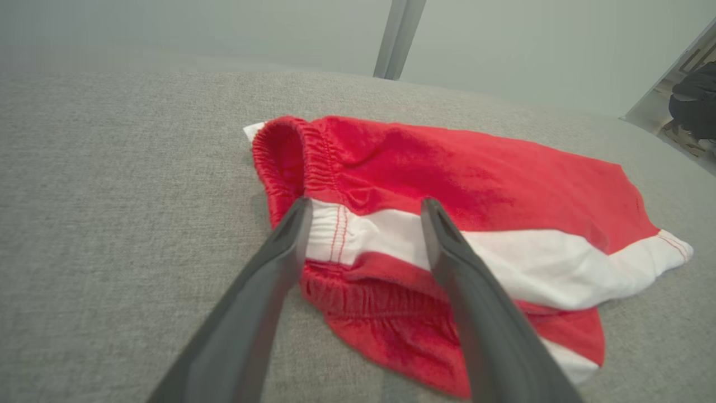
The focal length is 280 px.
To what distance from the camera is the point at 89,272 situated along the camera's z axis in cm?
10.6

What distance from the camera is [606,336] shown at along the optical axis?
14.2 centimetres

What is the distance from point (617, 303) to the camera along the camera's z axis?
158 mm

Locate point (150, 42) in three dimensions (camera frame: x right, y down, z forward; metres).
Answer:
(-0.386, -0.273, 0.484)

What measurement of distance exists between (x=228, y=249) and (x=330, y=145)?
6.8cm

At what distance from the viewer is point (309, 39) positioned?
55.4cm

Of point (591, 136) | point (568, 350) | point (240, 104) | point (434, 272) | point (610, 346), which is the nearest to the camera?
point (434, 272)

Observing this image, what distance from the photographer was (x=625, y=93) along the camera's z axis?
0.92 metres

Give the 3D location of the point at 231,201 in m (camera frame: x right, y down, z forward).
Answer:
(-0.069, 0.005, 0.146)

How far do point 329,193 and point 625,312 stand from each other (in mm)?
189

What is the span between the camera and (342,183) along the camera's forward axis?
0.13 meters

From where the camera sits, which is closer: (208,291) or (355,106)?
(208,291)

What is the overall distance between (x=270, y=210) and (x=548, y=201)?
116 mm

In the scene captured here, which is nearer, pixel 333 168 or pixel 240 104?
pixel 333 168

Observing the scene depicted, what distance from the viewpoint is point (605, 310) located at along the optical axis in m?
0.15

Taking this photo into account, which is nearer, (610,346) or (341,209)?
(341,209)

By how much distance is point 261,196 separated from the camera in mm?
153

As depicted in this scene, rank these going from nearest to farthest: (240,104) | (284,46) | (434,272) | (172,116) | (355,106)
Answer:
(434,272) < (172,116) < (240,104) < (355,106) < (284,46)

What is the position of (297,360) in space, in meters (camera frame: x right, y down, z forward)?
(-0.024, 0.065, 0.104)

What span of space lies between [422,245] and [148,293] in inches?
4.38

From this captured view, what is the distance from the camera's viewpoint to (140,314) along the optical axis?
10.1 cm

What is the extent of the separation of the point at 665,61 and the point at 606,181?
1134 millimetres

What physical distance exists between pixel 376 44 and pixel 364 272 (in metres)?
0.61
